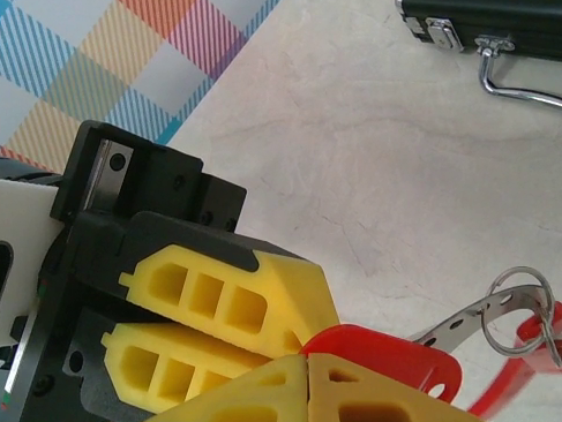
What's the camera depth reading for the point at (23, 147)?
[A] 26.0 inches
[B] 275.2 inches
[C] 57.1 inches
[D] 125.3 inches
A
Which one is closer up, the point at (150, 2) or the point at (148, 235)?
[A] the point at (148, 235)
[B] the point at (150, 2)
A
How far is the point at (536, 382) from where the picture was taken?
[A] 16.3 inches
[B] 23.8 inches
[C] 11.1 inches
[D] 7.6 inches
C
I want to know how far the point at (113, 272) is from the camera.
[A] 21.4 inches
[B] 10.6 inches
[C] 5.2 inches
C
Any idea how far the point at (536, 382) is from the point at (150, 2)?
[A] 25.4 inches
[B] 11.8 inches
A
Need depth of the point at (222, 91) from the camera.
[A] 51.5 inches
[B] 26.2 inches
B
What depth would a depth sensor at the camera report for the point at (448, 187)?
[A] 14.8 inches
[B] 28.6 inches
A
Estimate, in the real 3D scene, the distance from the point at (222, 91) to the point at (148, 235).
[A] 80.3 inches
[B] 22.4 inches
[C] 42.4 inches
B
